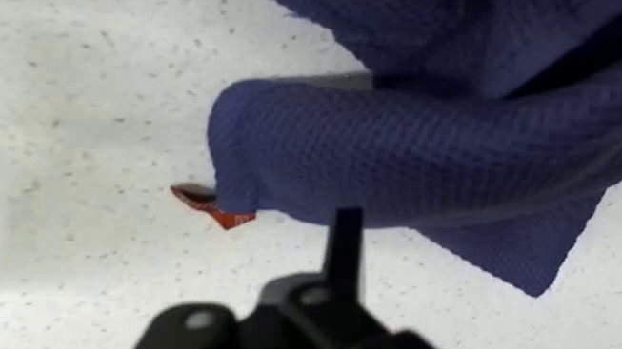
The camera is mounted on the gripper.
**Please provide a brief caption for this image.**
Blue cloth partly covering a red object

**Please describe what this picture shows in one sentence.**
A folded dark blue cloth lies on a speckled white surface, partly covering a small red object, with part of a black gripper visible at the bottom edge.

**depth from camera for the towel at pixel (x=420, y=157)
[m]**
0.189 m

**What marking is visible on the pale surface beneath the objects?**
The surface is marked with small, scattered dark specks.

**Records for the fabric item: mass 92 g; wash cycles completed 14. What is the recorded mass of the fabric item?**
92 g

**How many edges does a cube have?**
Twelve edges

